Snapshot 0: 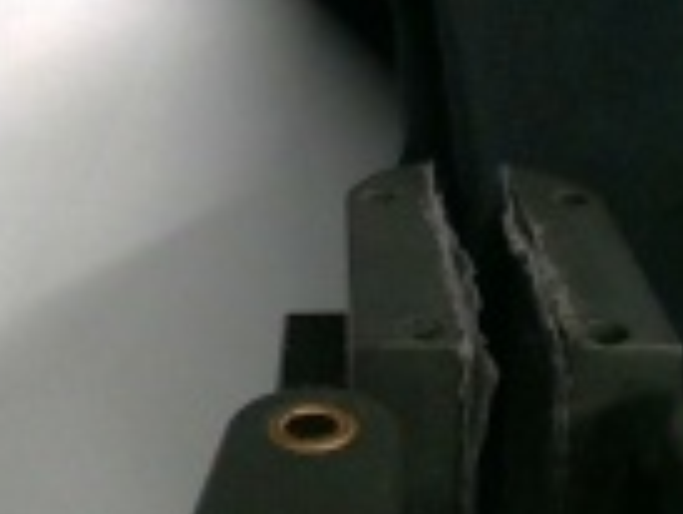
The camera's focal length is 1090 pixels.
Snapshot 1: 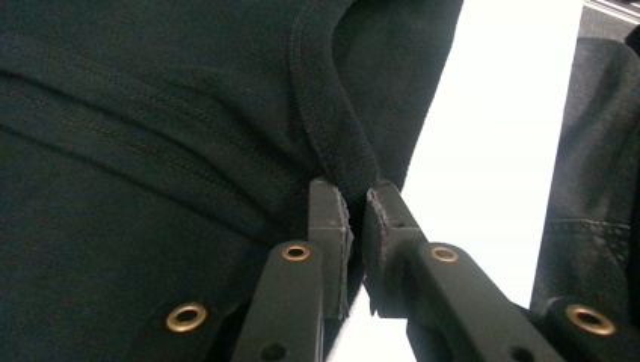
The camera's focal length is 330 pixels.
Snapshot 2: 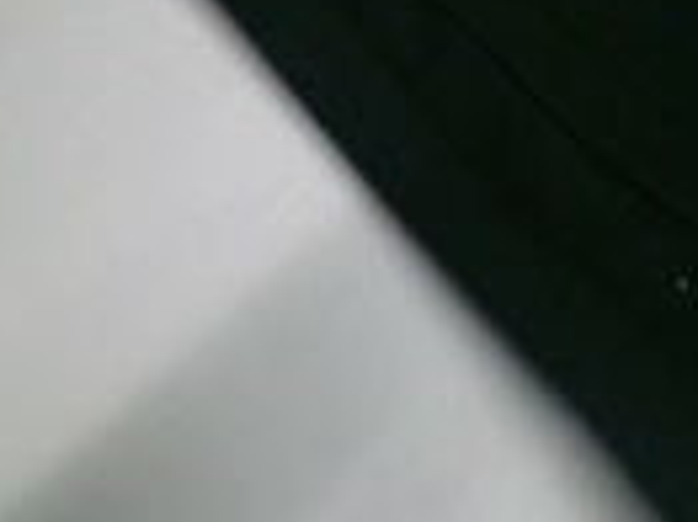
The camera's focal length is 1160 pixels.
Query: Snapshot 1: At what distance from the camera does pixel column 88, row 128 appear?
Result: around 12.4 centimetres
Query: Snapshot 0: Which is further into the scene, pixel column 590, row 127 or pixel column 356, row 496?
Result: pixel column 590, row 127
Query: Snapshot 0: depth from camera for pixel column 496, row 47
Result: around 17.6 centimetres
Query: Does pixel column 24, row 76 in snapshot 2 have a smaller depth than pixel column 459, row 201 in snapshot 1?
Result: no
